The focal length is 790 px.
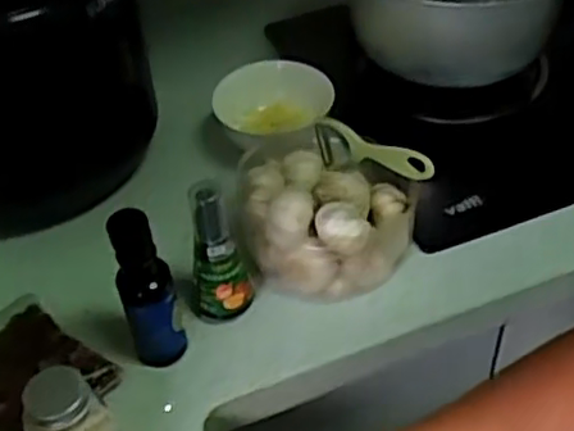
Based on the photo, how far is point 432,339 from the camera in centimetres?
69.9

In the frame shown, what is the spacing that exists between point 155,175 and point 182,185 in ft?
0.104

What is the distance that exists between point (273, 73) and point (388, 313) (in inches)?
12.18

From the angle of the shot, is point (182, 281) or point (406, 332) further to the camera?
point (182, 281)

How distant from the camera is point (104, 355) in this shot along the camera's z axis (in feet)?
2.172

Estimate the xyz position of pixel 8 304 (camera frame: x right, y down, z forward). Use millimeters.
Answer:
(-256, 82, 723)

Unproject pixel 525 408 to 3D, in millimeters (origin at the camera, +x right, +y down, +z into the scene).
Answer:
(119, 96, 390)

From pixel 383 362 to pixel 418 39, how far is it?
1.040ft

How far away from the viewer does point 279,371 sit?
2.186 feet

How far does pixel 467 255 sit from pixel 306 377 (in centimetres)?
20.0

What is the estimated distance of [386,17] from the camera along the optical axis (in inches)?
29.84

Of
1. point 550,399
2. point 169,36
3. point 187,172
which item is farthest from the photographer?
point 169,36

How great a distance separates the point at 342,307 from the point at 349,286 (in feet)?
0.066

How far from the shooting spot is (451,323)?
699 millimetres

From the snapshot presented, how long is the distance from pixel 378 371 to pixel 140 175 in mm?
326

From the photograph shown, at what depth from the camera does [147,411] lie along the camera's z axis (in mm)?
640

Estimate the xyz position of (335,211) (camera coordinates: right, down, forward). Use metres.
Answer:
(0.041, -0.004, 0.669)

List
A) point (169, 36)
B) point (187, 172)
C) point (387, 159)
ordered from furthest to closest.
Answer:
1. point (169, 36)
2. point (187, 172)
3. point (387, 159)

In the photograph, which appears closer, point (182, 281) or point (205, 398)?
point (205, 398)

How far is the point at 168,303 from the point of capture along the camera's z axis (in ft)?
2.063

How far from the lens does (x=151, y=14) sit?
3.452 feet

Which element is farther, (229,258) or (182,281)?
(182,281)

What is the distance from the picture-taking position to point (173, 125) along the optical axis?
0.867 metres
